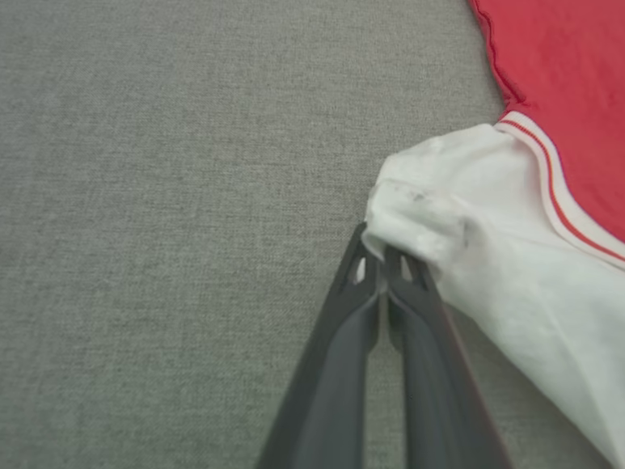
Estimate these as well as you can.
The range from the camera to pixel column 277, row 259 is 15 cm.
Relative to the camera, pixel column 199, row 104 sits at a depth of 18 cm.
The range from the camera to pixel column 440, row 13 is 22 cm.
